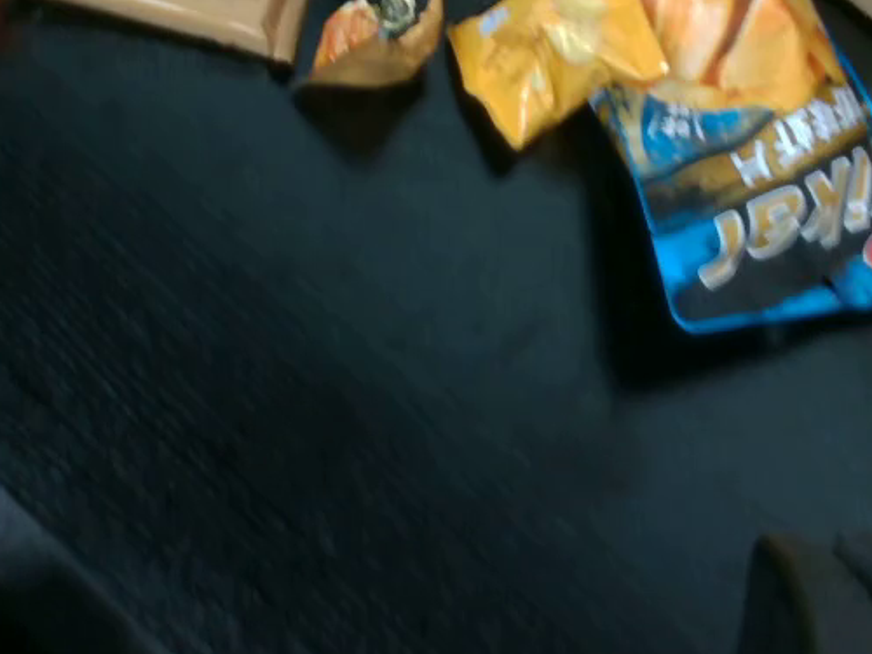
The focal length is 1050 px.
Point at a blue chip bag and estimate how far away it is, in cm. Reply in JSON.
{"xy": [787, 208], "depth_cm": 42.1}
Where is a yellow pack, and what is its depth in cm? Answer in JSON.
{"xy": [571, 34], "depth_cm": 44.7}
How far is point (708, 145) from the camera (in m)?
0.435
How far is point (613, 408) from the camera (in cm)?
42.3
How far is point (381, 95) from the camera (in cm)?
47.1
